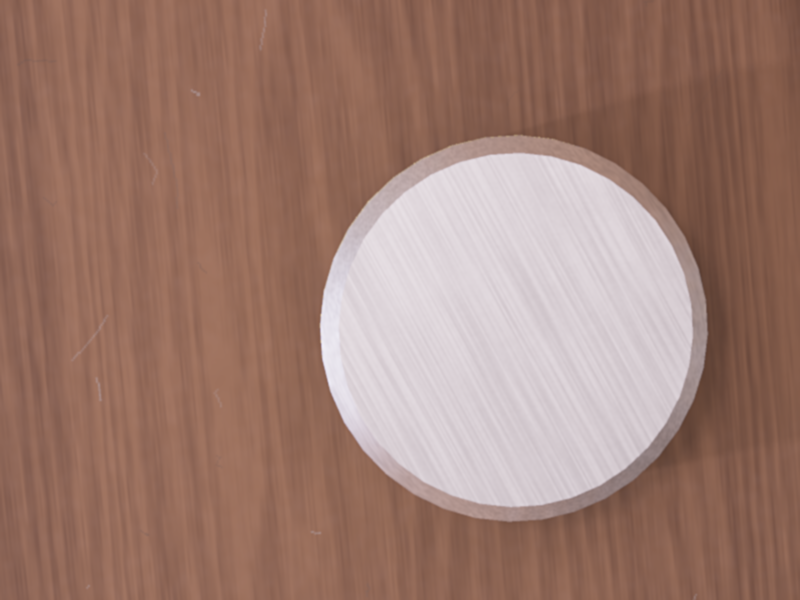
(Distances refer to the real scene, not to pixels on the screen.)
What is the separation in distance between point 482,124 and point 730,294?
7.2 cm

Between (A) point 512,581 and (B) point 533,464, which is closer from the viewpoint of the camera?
(B) point 533,464

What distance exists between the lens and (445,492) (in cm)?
33.3

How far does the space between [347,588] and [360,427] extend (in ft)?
0.18

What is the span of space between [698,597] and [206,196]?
15.3 centimetres

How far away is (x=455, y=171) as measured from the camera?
12.97 inches

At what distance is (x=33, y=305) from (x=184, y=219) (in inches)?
1.64

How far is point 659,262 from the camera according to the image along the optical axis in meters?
0.33

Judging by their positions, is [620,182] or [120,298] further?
[120,298]

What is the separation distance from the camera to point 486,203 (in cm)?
33.0

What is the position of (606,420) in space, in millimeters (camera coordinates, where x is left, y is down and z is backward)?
(-45, 26, -332)

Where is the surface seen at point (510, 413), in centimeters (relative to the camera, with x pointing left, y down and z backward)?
(-2.4, 2.5, -33.2)

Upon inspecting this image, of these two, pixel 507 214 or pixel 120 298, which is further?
pixel 120 298

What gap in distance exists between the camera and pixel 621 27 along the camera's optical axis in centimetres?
36.3

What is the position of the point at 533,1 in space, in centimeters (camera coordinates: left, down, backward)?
(-3.2, -7.1, -36.2)

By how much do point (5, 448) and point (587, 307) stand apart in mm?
145

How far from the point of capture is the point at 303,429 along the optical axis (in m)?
0.37

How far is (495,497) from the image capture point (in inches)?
13.11

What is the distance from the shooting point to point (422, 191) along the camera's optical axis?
0.33 metres

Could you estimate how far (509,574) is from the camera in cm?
36.9

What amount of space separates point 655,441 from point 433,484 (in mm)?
49
